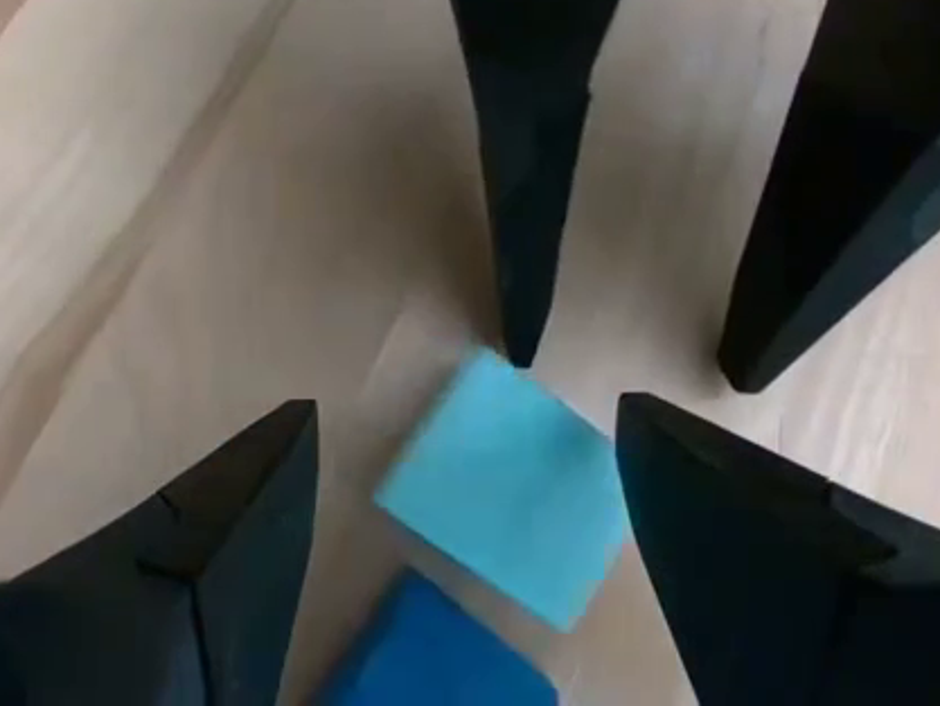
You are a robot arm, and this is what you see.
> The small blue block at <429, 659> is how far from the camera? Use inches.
Roughly 4.2 inches.
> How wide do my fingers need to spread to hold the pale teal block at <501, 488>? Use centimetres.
The pale teal block at <501, 488>: about 3.8 centimetres.
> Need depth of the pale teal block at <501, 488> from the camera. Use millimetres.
Somewhere near 117 millimetres.
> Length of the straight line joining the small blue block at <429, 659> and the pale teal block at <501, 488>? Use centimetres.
Somewhere around 2.8 centimetres.
